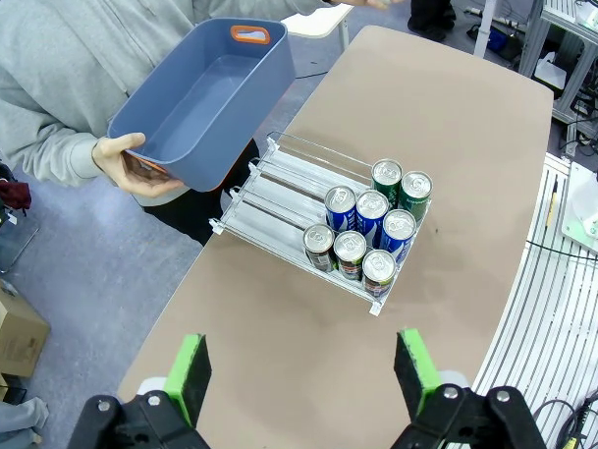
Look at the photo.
Along the camera's viewing axis, point 350,425 is 0.542 m out.
The extra depth of point 547,174 over point 203,154 is 0.379 m.
From where the picture was taken, point 156,292 is about 1.657 m away.
Point 203,154 and point 288,309 are 0.342 m apart.
The distance of point 350,425 from point 189,119 is about 0.593 m.
